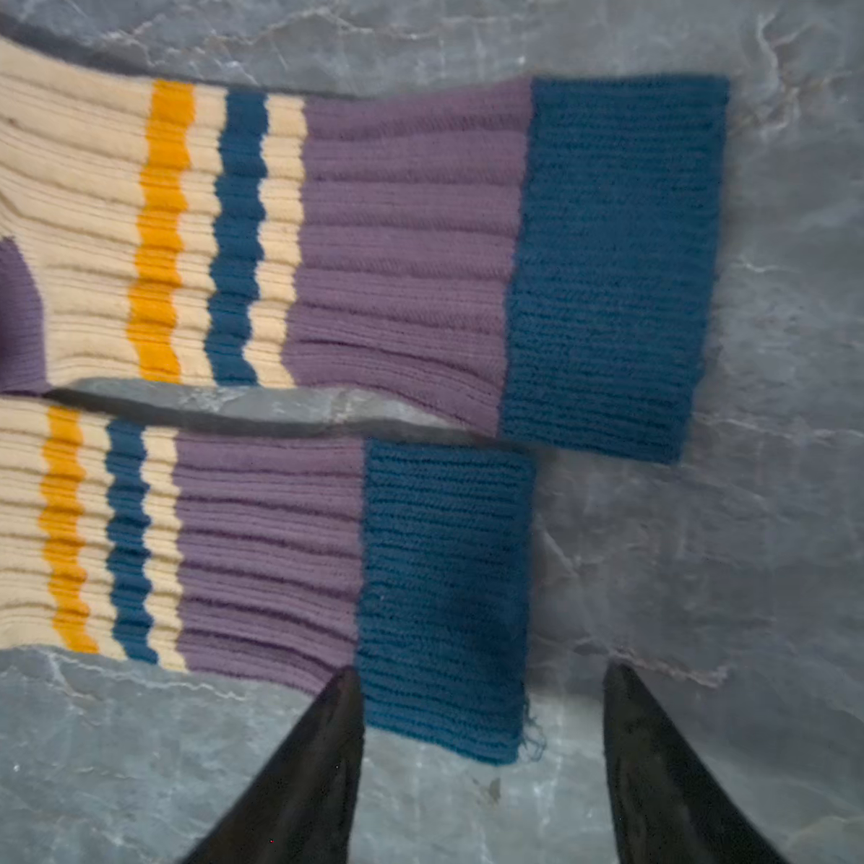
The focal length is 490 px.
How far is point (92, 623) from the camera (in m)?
0.143
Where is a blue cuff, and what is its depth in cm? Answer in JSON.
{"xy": [442, 600], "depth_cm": 12.0}
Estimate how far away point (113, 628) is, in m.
0.142
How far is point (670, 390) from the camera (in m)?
0.106
